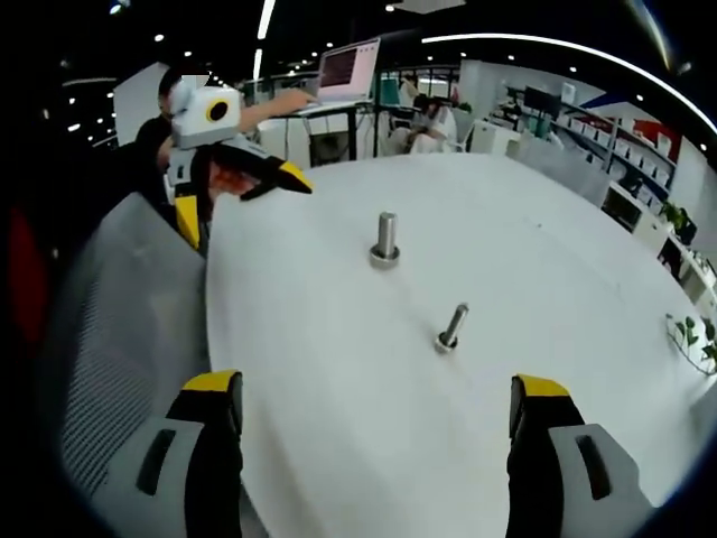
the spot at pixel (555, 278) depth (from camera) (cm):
28.0
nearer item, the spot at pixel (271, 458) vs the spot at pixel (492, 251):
spot at pixel (271, 458)
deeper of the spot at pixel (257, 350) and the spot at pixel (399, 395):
spot at pixel (257, 350)
